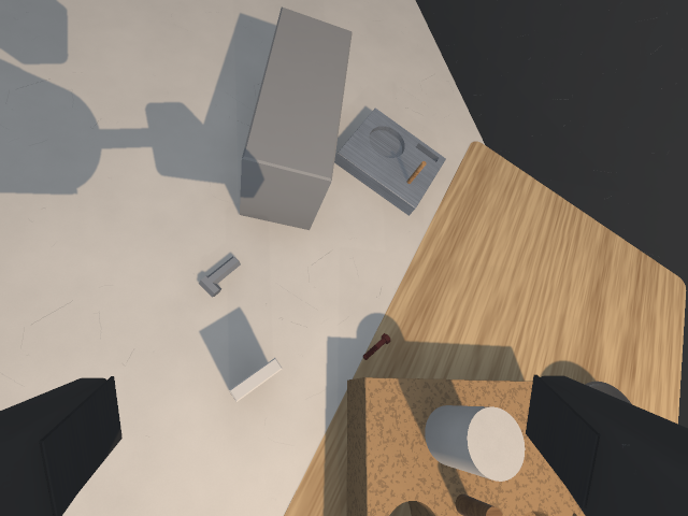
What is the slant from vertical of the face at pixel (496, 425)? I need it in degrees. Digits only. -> 90
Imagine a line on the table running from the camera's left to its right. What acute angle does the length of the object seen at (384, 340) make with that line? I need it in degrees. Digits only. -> 40
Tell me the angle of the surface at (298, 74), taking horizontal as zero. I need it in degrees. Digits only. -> 0
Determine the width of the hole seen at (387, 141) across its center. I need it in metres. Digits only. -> 0.040
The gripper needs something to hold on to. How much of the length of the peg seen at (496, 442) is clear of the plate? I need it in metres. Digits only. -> 0.051
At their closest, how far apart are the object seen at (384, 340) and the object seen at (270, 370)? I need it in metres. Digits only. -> 0.074
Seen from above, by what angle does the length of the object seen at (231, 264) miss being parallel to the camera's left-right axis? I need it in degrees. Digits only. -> 48
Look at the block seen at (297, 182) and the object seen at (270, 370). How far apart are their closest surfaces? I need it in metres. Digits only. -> 0.123
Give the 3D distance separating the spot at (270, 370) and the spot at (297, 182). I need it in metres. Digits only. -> 0.132
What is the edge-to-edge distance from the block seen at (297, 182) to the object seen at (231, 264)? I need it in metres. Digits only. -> 0.041
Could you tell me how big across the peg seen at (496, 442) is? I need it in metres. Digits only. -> 0.039
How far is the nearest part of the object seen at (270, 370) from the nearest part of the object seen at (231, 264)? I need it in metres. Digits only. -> 0.069
